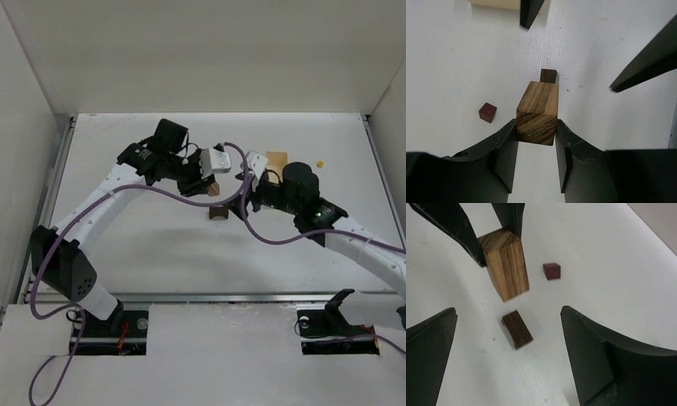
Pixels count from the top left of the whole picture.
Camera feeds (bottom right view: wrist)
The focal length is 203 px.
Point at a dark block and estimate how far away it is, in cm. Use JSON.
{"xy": [517, 329], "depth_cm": 34.1}
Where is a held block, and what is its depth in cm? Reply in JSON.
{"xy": [506, 265], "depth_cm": 16.9}
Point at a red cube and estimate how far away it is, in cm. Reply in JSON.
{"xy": [551, 270], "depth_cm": 41.6}
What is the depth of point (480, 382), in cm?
32.2
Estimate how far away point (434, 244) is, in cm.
42.7
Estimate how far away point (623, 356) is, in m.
0.064
